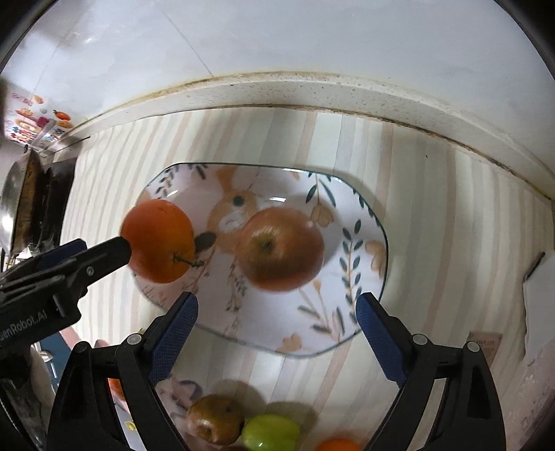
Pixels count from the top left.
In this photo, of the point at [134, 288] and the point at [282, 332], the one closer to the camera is the point at [282, 332].
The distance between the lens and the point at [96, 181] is 30 centimeters.
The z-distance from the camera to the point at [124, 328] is 24 centimeters.
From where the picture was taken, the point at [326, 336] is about 16 centimeters away.
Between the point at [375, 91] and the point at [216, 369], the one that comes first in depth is the point at [375, 91].
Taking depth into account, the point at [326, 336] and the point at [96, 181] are 46 centimeters apart.
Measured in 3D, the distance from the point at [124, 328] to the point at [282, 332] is 25 centimeters.
